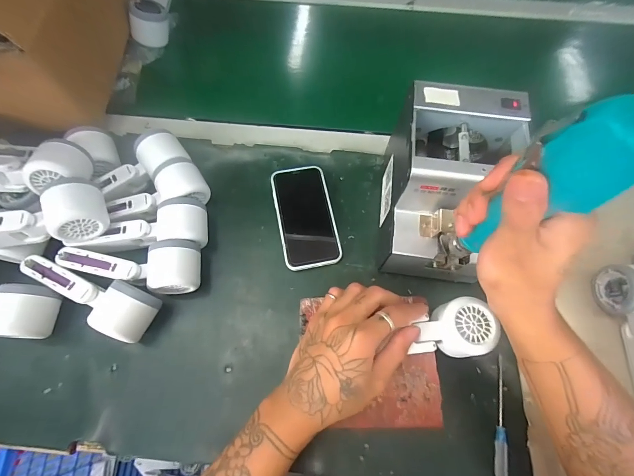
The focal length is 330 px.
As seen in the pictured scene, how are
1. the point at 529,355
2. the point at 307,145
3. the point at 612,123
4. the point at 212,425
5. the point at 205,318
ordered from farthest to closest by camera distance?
the point at 307,145 > the point at 205,318 > the point at 212,425 > the point at 529,355 > the point at 612,123

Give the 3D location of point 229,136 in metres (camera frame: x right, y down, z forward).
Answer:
(-0.130, -0.149, 0.483)

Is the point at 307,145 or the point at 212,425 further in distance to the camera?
the point at 307,145

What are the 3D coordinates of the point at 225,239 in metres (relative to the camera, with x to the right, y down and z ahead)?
(-0.124, 0.003, 0.444)

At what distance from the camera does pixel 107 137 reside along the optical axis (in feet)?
1.465

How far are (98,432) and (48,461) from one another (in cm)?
63.7

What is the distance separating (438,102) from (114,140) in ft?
1.438

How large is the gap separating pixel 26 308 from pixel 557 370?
1.657ft

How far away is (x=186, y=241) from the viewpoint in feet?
1.283

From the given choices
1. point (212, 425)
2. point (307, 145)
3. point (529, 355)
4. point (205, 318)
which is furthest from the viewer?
point (307, 145)

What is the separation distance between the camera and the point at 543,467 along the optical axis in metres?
0.339

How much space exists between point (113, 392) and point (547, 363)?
0.432 meters

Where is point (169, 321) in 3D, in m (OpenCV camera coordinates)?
(-0.179, 0.101, 0.396)

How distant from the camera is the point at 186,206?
0.389 meters

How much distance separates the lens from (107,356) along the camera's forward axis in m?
0.376

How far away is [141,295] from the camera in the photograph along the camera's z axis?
36.5cm

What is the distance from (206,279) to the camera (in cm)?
41.8

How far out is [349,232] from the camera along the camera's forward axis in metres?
0.444

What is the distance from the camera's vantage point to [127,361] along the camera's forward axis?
377mm

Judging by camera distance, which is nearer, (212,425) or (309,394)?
(309,394)

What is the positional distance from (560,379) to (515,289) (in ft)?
0.279

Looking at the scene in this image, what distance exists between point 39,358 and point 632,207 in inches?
30.91
